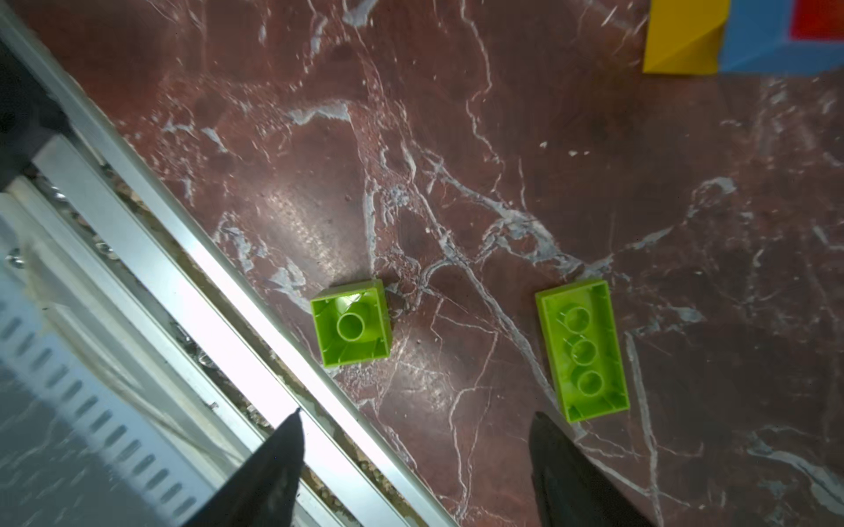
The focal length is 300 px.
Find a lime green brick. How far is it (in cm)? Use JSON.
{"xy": [576, 308], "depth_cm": 14.5}
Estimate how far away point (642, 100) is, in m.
0.14
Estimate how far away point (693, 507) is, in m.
0.17
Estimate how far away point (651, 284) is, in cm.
15.6
